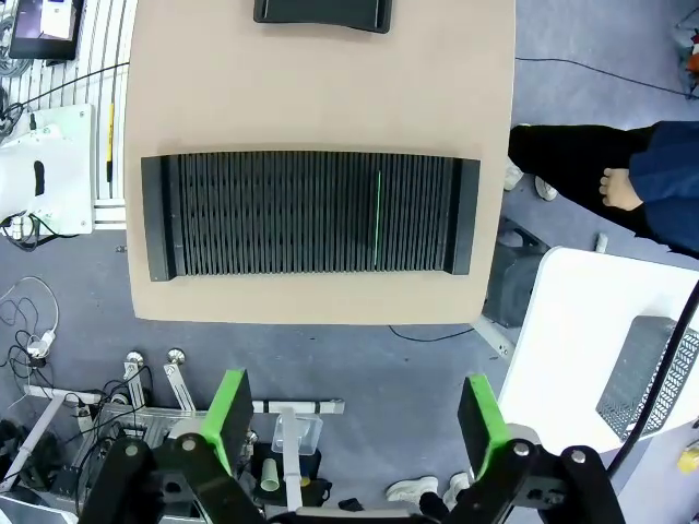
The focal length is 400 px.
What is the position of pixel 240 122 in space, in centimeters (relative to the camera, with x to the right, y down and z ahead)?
(-15.4, -21.4, 51.4)

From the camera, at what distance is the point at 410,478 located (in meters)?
2.043

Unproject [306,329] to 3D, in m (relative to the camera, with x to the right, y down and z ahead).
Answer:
(-0.179, 0.238, 1.624)

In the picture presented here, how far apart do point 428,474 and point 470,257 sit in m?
1.927

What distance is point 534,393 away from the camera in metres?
0.777

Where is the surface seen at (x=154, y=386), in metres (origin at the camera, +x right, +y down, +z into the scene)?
(-0.893, 0.526, 1.590)

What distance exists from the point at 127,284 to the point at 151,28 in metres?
1.242

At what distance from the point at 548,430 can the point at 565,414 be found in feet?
0.192

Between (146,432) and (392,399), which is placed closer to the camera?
(146,432)

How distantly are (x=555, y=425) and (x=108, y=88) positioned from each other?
1.233 meters

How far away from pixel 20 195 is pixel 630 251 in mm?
2469

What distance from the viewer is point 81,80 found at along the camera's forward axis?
0.546 meters

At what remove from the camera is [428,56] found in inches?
20.51

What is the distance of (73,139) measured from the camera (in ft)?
1.867

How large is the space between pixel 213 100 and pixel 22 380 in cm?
197.5

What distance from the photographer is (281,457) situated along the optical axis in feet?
5.586

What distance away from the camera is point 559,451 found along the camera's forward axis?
2.893 feet

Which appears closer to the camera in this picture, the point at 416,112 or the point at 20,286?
the point at 416,112

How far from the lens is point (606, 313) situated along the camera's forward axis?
0.747 metres

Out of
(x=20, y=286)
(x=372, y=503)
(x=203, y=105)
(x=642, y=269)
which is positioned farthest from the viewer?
(x=372, y=503)

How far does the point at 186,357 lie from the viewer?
1575 millimetres

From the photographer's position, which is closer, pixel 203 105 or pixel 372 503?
pixel 203 105

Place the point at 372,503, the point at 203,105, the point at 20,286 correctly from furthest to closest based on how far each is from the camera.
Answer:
the point at 372,503 → the point at 20,286 → the point at 203,105
